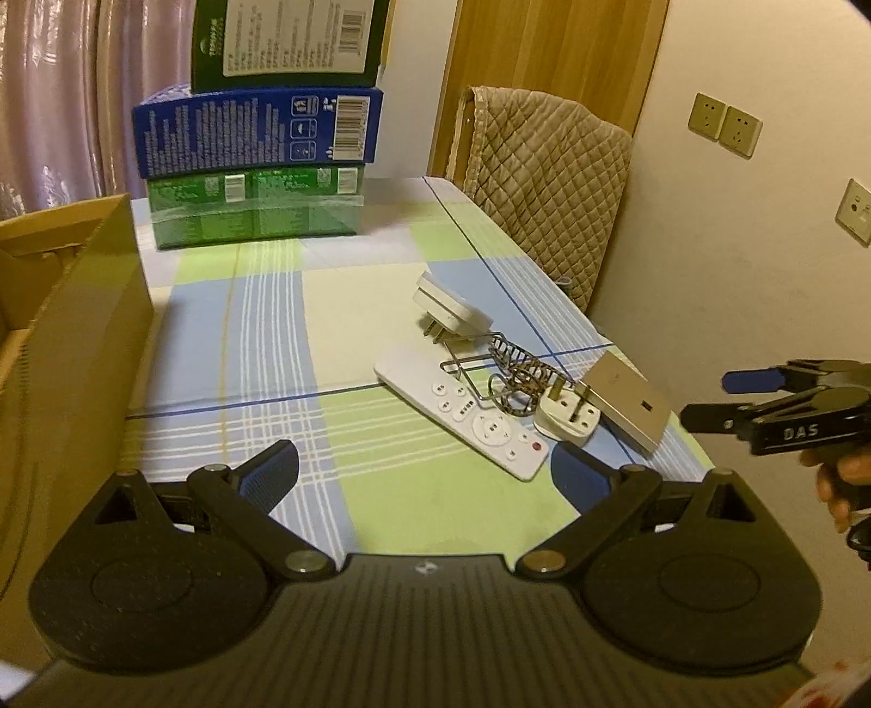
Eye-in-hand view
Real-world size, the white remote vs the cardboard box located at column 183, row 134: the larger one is the cardboard box.
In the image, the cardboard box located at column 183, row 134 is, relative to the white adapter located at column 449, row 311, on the left.
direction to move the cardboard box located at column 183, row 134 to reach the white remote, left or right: right
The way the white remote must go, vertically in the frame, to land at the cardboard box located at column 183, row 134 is up.
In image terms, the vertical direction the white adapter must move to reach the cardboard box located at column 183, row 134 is up.
